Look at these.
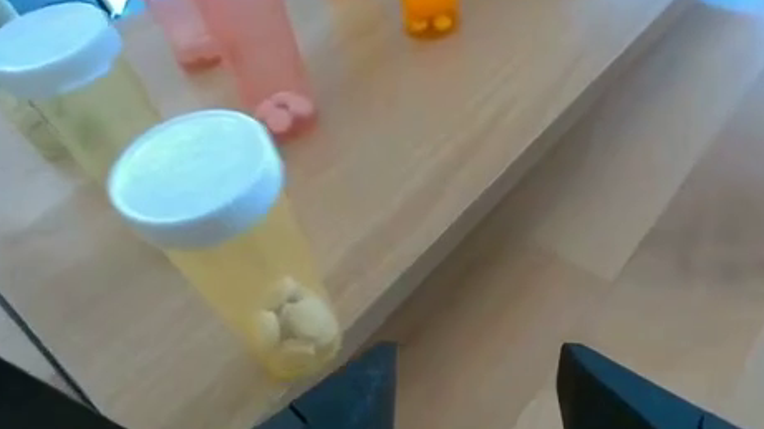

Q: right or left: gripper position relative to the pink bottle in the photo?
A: right
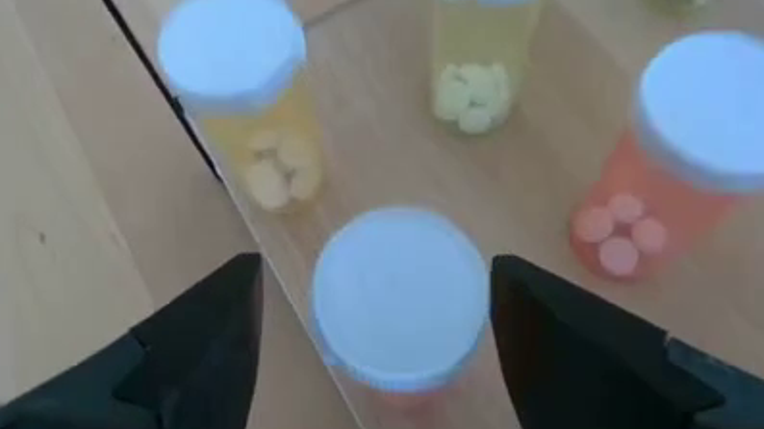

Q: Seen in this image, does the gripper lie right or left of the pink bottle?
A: left
